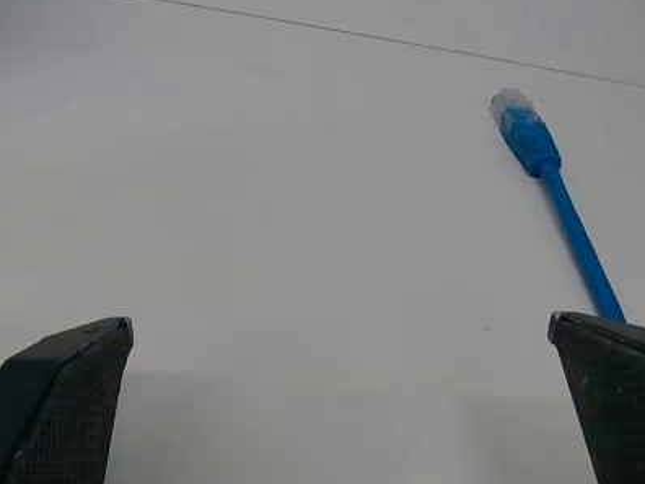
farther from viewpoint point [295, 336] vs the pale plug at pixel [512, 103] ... pale plug at pixel [512, 103]
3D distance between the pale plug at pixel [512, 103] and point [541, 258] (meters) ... 0.078
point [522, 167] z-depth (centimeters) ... 21.1
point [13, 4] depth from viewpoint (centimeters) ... 23.3
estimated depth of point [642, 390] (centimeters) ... 7.9
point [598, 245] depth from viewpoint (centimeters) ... 18.6
